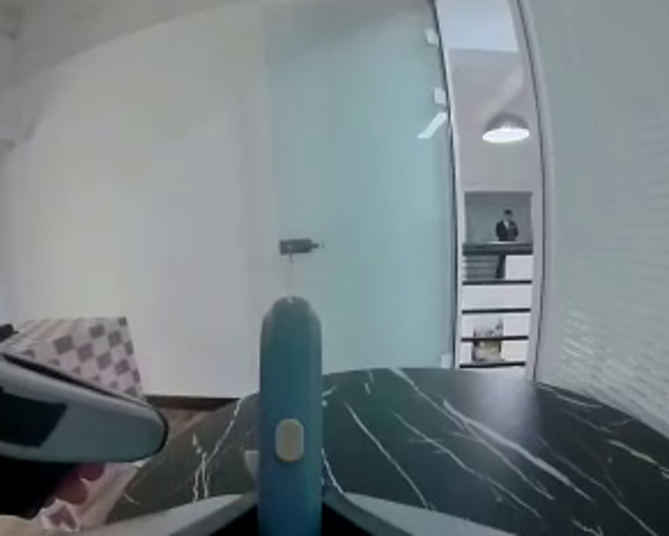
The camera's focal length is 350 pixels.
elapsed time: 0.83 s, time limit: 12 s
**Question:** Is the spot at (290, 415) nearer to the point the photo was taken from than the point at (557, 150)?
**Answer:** yes

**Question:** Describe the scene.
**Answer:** A dark, white-veined table sits in a bright room with a pale wall and a frosted glass panel. A blue object with a pale button stands out in the foreground, and a checkered surface is on the left. Through a gap on the right, a hanging lamp and a person in dark clothes can be seen.

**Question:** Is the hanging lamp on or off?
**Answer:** It looks on.

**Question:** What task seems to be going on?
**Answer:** A gripper seems to be handling a blue object with a pale button over a dark marbled table.

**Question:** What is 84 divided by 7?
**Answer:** 84 divided by 7 is 12.

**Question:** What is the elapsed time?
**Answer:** The elapsed time is 0.83 s.

